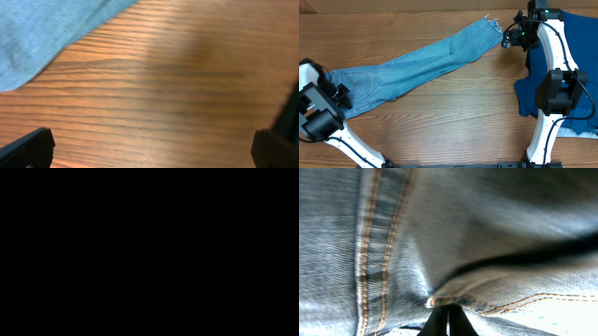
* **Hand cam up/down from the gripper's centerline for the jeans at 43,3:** up
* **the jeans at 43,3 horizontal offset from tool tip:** left by 4.0 in
